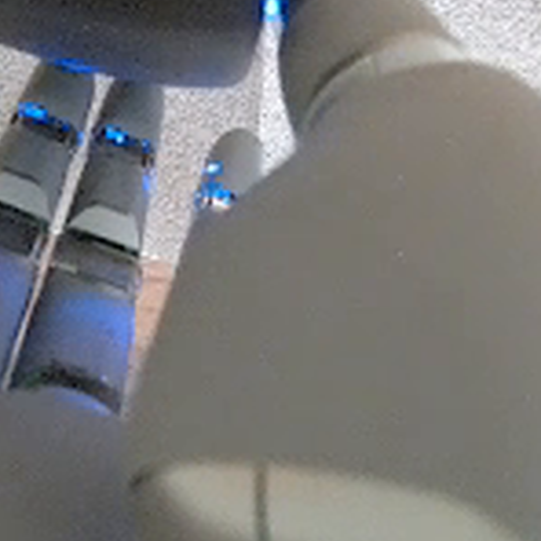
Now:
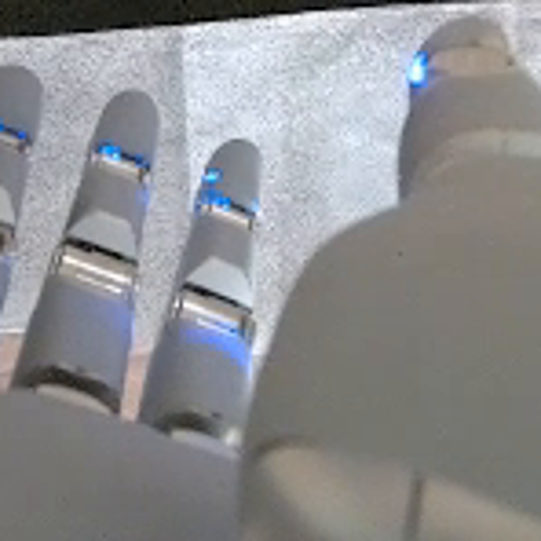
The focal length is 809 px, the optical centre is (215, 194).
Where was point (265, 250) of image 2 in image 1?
hidden
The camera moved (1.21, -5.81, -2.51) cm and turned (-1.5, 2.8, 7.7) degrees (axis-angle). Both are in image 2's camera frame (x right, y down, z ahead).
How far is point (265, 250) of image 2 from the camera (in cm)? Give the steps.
Same point in image 1: hidden, so can't triangulate
Depth by eye ≈ 53.2 cm
